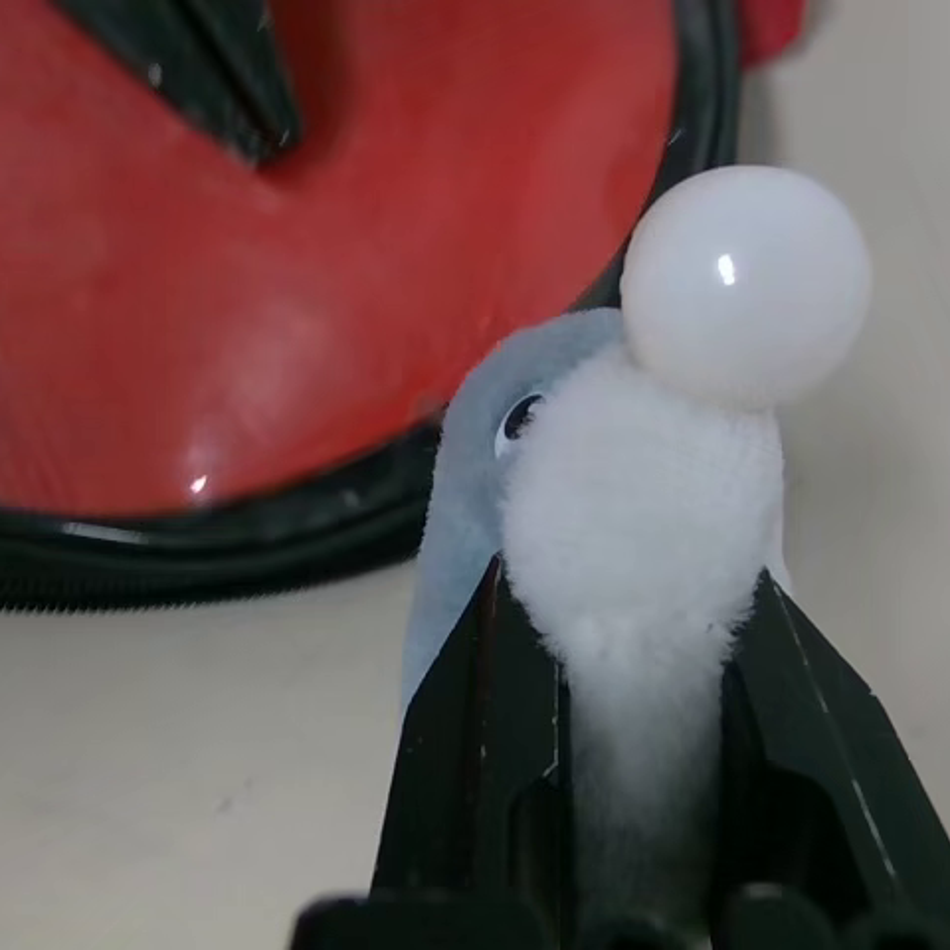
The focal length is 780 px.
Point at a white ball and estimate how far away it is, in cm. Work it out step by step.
Pixel: (747, 282)
Opposite edges: (631, 246), (860, 322)
Span in pixels = √((860 − 631)² + (322 − 246)²) = 241 px
True span ≈ 2.1 cm
Depth = focal length × true span / span in pixels = 780 × 2.1 / 241 = 6.8 cm
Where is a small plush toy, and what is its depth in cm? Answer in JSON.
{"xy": [610, 456], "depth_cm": 6.9}
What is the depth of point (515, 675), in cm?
6.5
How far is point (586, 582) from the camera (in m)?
0.07
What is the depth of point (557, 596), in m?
0.07
